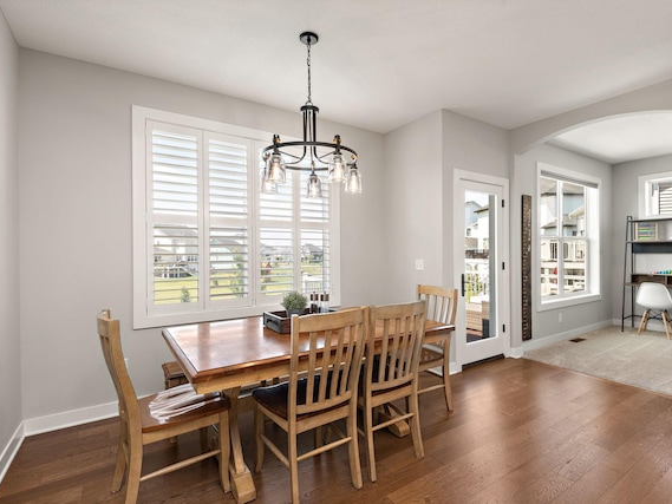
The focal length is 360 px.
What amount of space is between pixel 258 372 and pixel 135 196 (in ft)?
6.76

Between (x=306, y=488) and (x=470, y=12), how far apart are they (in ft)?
9.90

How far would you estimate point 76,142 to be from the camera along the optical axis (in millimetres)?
2922

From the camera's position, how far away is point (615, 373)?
3731 mm

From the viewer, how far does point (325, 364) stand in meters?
1.92

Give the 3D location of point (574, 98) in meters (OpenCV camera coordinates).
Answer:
(2.37, -1.52, 3.52)

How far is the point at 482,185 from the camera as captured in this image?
4.20 metres

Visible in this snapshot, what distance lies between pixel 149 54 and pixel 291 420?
2.83m

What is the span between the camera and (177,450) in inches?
97.8

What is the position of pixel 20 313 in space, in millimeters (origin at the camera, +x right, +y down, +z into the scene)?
(-2280, 446, 2744)

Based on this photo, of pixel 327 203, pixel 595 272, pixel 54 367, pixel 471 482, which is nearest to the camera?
pixel 471 482

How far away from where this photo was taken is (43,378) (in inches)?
111

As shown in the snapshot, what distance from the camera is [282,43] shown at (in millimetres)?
2645

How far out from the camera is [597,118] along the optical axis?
3.60m

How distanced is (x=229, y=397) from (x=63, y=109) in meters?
2.55

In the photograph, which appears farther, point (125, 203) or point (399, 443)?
point (125, 203)

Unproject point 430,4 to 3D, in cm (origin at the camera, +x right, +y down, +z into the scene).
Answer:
(58, -151, 220)

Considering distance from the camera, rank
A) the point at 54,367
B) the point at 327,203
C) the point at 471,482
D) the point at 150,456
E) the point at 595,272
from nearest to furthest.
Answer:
the point at 471,482 → the point at 150,456 → the point at 54,367 → the point at 327,203 → the point at 595,272

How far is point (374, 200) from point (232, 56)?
2.29m

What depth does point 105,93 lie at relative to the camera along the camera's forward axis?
3.03 meters

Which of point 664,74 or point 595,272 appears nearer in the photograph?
point 664,74

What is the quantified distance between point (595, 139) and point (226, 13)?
16.3 feet

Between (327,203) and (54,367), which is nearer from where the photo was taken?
(54,367)
